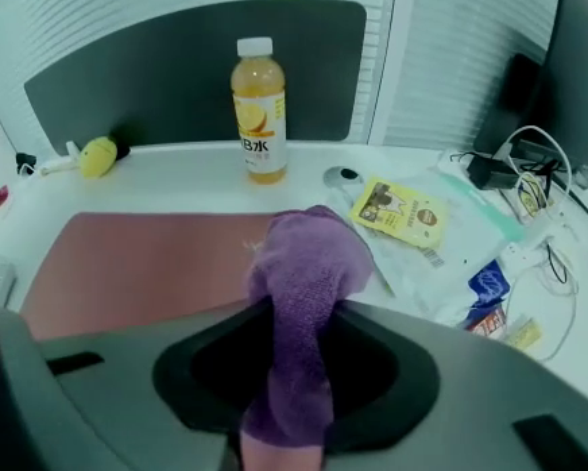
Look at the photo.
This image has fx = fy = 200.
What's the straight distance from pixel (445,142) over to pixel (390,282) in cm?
approx 39.7 cm
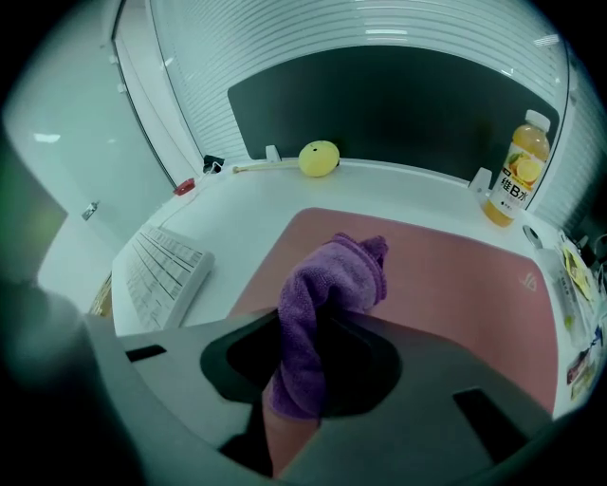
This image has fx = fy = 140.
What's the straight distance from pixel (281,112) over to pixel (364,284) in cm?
approx 39.5 cm
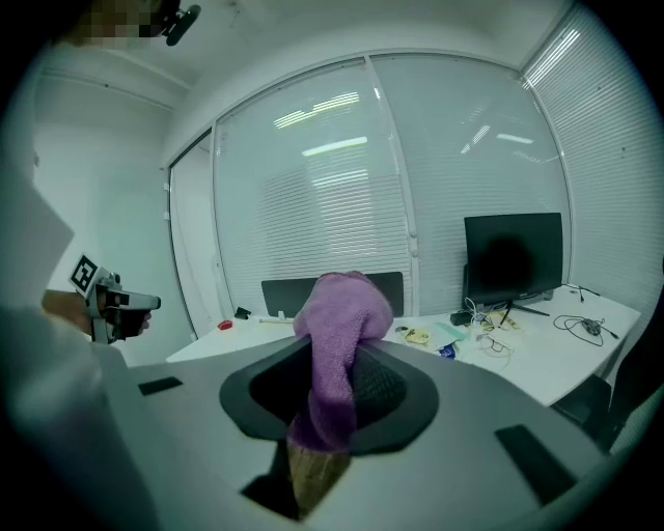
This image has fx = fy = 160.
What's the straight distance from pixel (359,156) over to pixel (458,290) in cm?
approx 82.7 cm
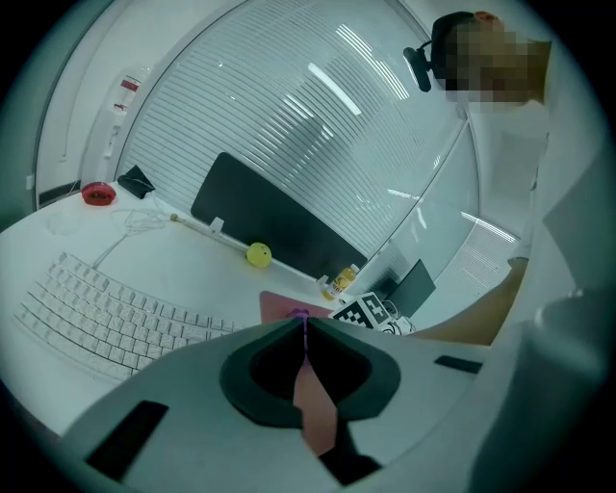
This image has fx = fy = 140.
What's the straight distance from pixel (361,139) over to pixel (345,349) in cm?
approx 65.7 cm
